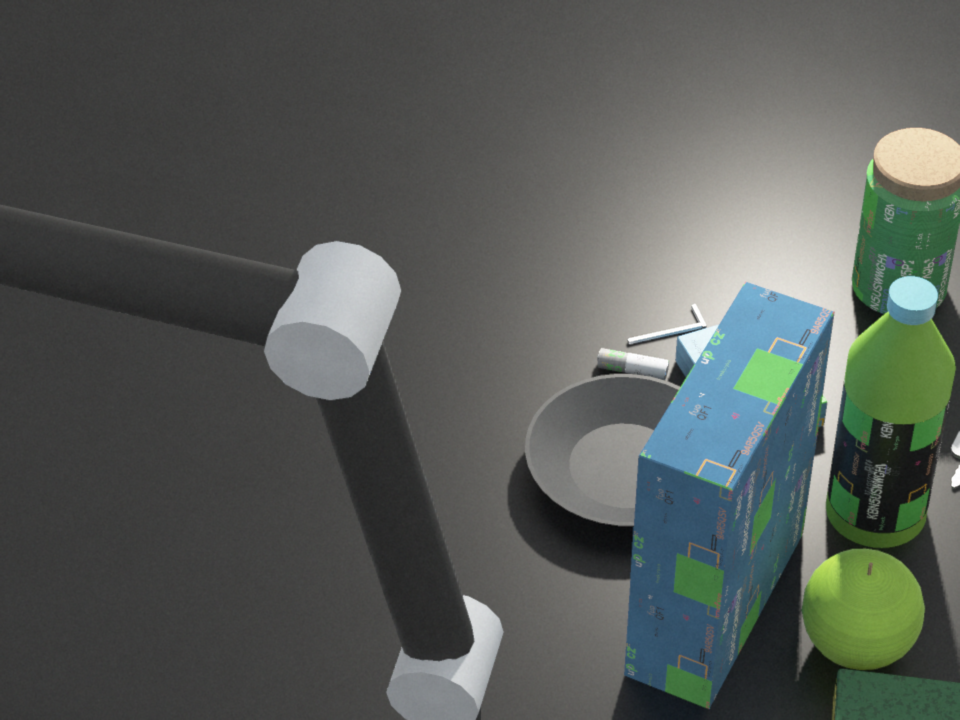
the box at (725, 492) z-depth	4.7 ft.
the jar at (908, 215) observed depth	5.7 ft.
distance camera to the surface at (567, 107)	6.5 ft.
the surface at (295, 369) depth value	4.1 ft.
real distance the surface at (567, 107) to the hex key at (673, 331)	0.9 ft.
Distance (the box at (725, 492), the battery at (632, 363))	1.2 ft.
viewer distance to the battery at (632, 363)	5.8 ft.
camera-to-surface at (400, 565) distance	4.5 ft.
